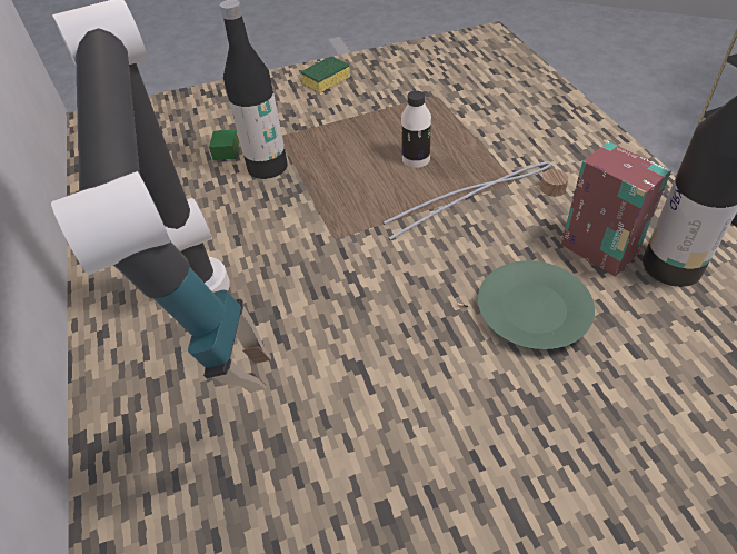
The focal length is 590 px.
How much distance separates the camera from the bottle at (251,99)?
Answer: 0.970m.
Quick one: depth of pixel (415,200)?
Answer: 1.024m.
Distance of pixel (131,201) from the lens?
Answer: 0.459m.
Is pixel (135,306) nearer to the camera than pixel (183,148), or the other way round?
Answer: Pixel (135,306).
I'm trying to figure out how much farther back pixel (647,259) is than pixel (396,540). Any idea?
Answer: 0.232m.
